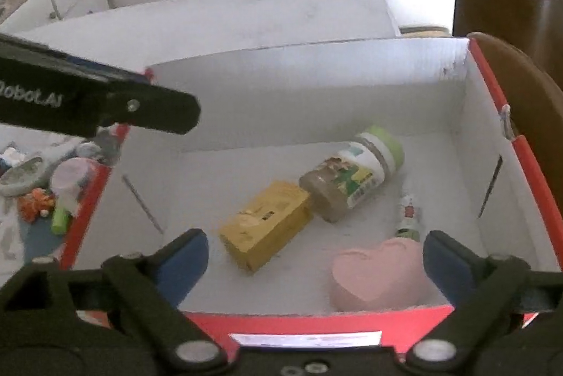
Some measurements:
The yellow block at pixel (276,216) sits 30 cm from the camera.
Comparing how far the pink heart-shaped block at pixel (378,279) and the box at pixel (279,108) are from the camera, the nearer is the pink heart-shaped block.
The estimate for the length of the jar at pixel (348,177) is 9 cm.
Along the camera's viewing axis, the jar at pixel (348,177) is 30 cm out.
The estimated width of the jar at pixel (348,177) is 4 cm.
